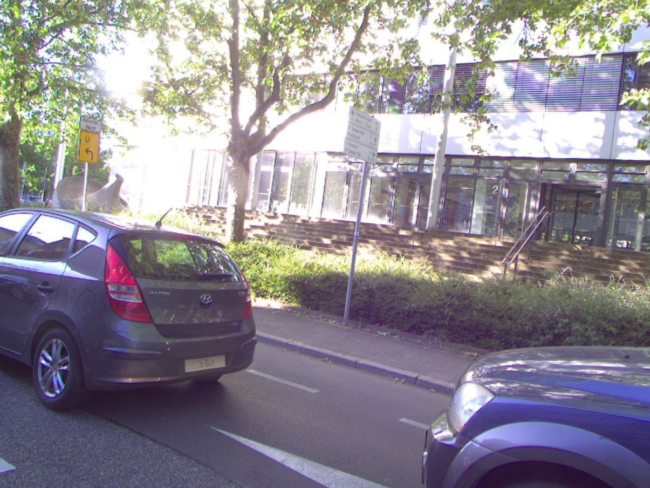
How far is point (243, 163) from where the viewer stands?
11.8 m

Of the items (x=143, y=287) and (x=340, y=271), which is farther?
(x=340, y=271)

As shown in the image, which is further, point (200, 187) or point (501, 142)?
point (200, 187)

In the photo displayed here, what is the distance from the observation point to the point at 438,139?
59.9ft

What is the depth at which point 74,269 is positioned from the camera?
418cm

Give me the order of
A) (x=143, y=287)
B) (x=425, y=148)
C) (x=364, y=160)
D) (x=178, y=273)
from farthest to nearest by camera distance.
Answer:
1. (x=425, y=148)
2. (x=364, y=160)
3. (x=178, y=273)
4. (x=143, y=287)

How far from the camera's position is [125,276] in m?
4.19

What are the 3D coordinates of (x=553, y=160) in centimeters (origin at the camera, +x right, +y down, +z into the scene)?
(872, -306, 1994)

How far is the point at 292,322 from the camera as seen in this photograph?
9138mm

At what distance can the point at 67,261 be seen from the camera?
457 centimetres

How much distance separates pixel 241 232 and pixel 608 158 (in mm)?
14057

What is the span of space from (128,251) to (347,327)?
5.52m

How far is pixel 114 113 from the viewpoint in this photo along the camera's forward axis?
808 inches

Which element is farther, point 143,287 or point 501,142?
point 501,142

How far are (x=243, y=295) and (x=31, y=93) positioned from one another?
16.7m

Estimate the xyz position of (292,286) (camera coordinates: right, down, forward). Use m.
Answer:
(-0.62, 0.78, 10.21)

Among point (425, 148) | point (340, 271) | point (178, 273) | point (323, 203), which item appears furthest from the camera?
point (323, 203)

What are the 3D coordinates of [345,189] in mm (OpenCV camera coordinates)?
(1047, -2622, 26684)

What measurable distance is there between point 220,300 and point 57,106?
19.5m

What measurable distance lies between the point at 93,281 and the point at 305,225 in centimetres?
1621

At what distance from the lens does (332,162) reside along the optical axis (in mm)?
26065

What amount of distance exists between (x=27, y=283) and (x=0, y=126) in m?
18.3

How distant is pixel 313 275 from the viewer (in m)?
10.3
